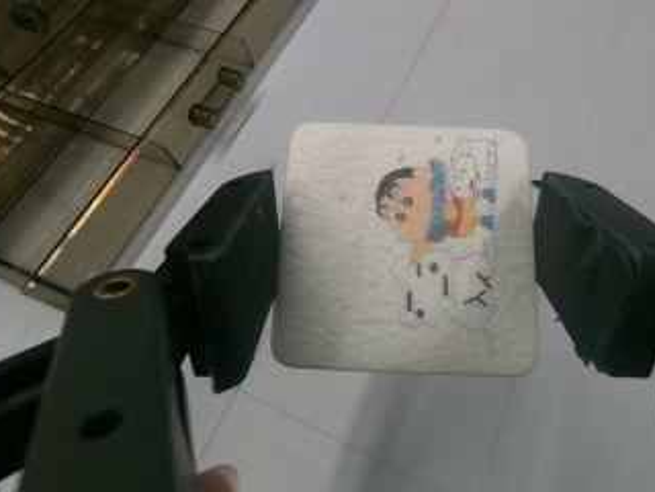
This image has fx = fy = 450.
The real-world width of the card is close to 56mm.
